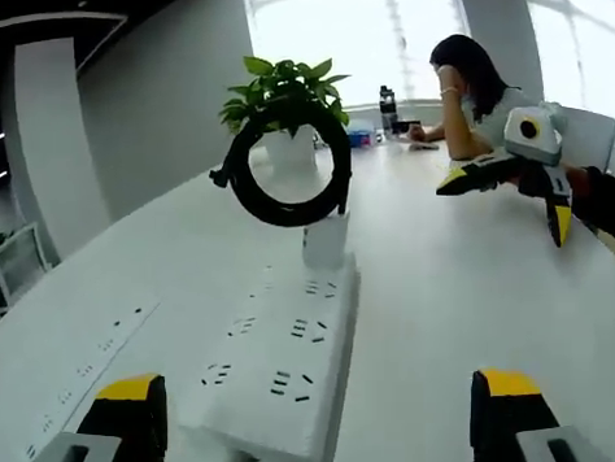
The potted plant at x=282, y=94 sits sixty-seven centimetres from the camera.
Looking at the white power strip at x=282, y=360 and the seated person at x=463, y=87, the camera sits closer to the white power strip.
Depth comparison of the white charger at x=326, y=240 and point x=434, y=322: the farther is the white charger at x=326, y=240.
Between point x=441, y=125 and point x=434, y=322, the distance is ninety-eight centimetres.
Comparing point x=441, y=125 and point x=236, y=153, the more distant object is point x=441, y=125.
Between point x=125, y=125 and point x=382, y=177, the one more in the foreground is point x=382, y=177.
